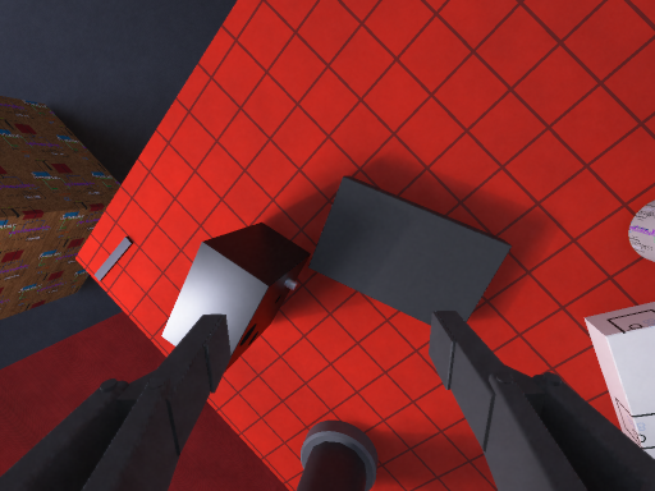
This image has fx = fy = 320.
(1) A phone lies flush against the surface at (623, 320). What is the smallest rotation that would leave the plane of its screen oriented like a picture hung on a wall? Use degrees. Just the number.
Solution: 0
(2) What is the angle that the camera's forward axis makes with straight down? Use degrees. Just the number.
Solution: 20
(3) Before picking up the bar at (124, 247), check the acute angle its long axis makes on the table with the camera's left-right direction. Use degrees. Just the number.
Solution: 42
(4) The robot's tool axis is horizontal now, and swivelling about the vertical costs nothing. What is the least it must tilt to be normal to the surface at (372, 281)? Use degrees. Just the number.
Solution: 90
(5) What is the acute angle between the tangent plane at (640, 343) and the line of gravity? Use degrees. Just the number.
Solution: 90
